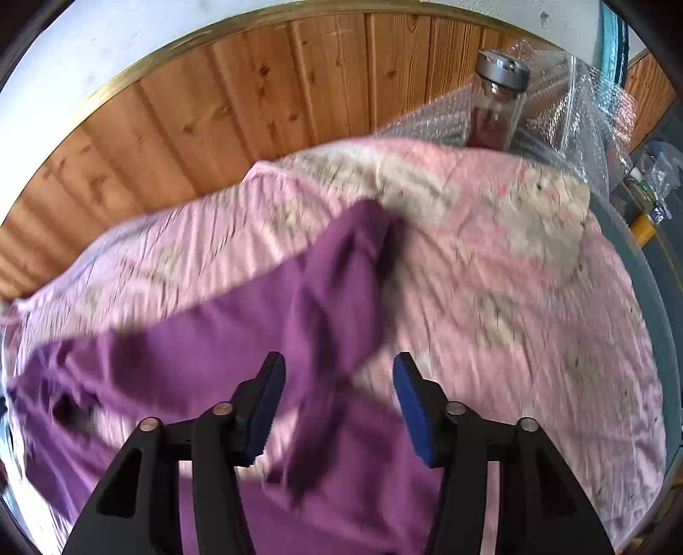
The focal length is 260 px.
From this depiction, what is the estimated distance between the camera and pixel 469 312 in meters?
0.22

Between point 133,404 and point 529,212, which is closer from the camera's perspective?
point 133,404

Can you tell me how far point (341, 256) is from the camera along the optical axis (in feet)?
0.73

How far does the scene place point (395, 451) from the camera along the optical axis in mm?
172

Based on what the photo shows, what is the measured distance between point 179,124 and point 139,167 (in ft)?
0.29

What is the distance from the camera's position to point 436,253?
25.3 centimetres

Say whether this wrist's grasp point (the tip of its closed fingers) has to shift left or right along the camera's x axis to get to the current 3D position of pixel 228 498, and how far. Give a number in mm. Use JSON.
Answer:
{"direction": "left", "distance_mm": 26}

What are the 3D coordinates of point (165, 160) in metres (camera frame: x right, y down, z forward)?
(-0.239, -0.180, 0.270)

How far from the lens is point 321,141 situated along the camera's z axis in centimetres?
33.7

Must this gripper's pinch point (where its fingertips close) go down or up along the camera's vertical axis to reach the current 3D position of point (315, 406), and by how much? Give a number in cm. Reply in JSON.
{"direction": "down", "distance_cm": 5.5}

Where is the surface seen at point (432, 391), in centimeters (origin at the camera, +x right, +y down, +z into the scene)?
(3.2, 3.5, 8.2)

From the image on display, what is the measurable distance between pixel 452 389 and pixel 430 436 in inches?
6.07

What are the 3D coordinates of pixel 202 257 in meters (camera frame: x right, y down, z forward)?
(-0.160, -0.039, 0.280)

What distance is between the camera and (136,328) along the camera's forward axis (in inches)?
9.78

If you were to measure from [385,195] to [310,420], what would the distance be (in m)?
0.24

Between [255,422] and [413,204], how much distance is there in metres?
0.27

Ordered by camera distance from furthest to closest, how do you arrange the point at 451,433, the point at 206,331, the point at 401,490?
the point at 206,331 → the point at 401,490 → the point at 451,433

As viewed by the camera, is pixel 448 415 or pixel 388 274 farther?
pixel 388 274

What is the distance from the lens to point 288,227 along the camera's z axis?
0.28 metres

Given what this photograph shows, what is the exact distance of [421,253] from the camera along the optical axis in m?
0.25

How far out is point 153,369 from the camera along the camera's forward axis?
22.5 cm

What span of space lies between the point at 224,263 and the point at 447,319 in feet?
0.78

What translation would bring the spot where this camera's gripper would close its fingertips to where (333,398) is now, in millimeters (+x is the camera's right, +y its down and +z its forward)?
(-5, 50, 68)

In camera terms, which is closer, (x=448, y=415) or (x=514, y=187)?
(x=448, y=415)

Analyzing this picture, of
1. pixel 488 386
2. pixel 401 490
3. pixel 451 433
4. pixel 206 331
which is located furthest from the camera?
pixel 206 331

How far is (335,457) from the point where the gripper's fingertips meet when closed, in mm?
101

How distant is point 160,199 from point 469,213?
429 millimetres
